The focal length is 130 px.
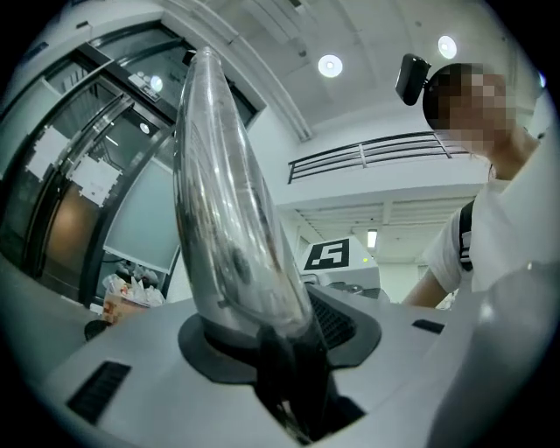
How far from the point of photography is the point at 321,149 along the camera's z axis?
114.98 inches

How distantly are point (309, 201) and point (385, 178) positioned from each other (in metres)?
1.303

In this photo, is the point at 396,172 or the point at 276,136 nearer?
the point at 396,172

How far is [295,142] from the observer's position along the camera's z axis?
345.6 cm

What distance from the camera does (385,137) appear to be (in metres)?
1.876

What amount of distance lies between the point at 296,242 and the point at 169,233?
103.16 inches

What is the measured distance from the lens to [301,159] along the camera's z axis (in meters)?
3.081

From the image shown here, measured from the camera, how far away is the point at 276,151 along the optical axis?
289.0 centimetres

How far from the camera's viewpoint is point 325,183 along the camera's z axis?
2265 mm

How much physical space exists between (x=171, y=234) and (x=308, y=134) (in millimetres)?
3961

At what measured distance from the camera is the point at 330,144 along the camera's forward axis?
2821mm

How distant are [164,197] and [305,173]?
2.666m

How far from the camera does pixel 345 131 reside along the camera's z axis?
2.718m

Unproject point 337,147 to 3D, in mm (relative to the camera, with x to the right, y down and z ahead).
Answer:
(1325, -1716, 2651)

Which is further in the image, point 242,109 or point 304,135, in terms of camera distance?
point 304,135

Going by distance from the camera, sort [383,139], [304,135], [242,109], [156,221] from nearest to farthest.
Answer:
[156,221], [383,139], [242,109], [304,135]

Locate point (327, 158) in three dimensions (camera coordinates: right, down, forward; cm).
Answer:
(104.7, -137.8, 261.3)

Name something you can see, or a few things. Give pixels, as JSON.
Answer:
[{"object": "chrome wand", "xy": [223, 201]}]
